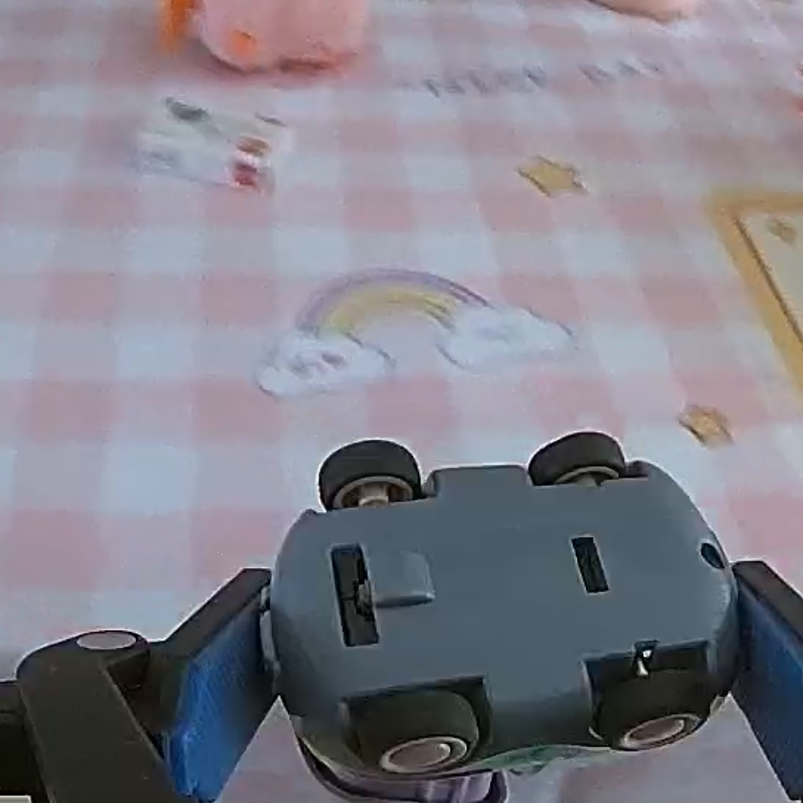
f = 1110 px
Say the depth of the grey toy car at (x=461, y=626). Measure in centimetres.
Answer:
I'd estimate 11.7 cm.
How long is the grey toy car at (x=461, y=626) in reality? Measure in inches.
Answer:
My estimate is 2.1 in.
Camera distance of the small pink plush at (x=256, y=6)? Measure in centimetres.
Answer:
It's roughly 45.1 cm from the lens.
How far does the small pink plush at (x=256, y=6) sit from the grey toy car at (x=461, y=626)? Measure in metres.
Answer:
Somewhere around 0.389 m.
